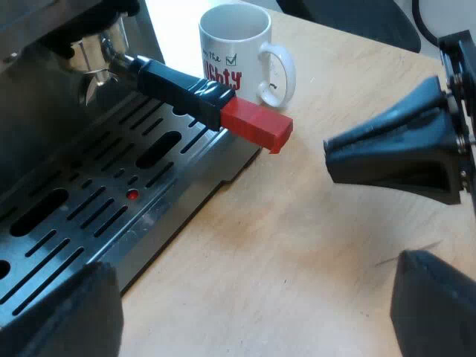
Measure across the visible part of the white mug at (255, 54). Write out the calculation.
Actual size: about 9.6 cm
Opposite edges: (203, 60), (287, 51)
Size in the image = sqrt((287 - 203)^2 + (60 - 51)^2) = 84 px
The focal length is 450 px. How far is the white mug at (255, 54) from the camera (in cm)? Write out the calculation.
Distance from the camera = focal length * actual size / size in the image = 450 * 9.6 / 84 = 51.4 cm
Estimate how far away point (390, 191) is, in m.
0.459
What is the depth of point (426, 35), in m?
1.397
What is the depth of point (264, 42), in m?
0.486
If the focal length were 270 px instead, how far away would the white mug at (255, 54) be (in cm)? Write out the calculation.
Distance from the camera = focal length * actual size / size in the image = 270 * 9.6 / 84 = 30.9 cm
